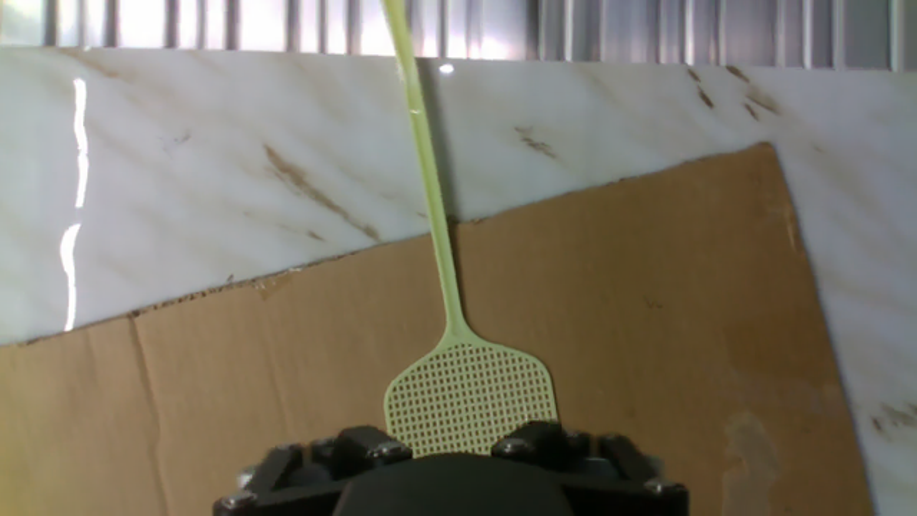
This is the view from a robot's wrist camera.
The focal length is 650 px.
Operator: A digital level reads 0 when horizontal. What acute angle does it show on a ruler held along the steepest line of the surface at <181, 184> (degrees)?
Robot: 0
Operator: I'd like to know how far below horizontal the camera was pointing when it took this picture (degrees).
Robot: 89
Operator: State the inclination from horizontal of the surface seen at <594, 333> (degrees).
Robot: 1
